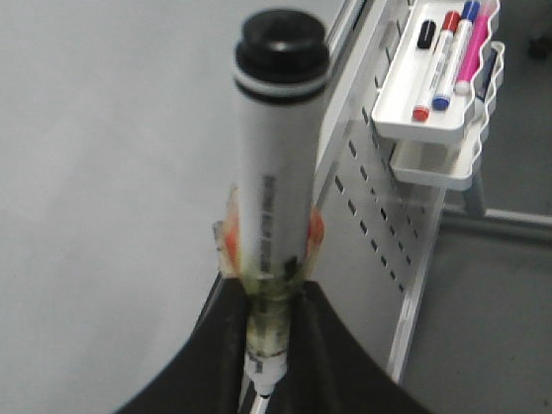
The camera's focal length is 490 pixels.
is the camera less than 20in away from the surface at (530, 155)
No.
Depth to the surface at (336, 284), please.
46cm.
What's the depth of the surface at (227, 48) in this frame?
27cm.
